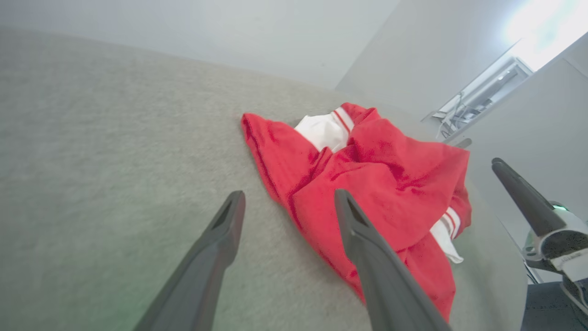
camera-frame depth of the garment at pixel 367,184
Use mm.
204 mm
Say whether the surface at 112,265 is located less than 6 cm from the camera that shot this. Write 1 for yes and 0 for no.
0
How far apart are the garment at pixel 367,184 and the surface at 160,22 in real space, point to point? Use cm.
37.9 cm
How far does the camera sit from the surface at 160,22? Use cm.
34.0 cm
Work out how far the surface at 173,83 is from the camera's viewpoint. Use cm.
24.1 cm
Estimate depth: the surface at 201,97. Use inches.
9.6 in
